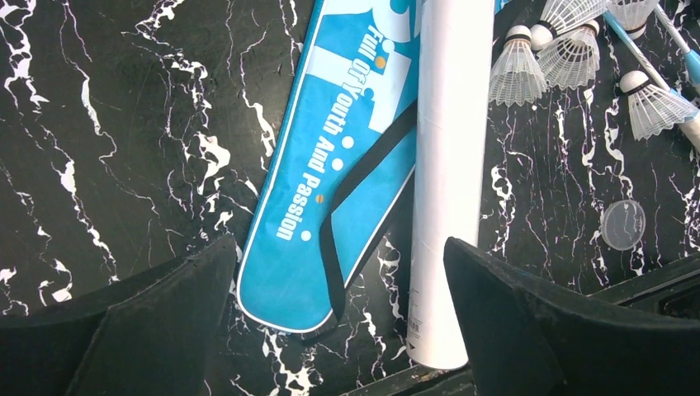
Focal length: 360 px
If the white tube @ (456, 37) had to be moved to sit on the centre marker, should it go left or right?
left
If the gripper is at the image centre, which way, right or left, must it move in the image to reach the white tube?
right
If this photo were flipped vertically, which side would the white shuttlecock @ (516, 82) be on, right or left?
right
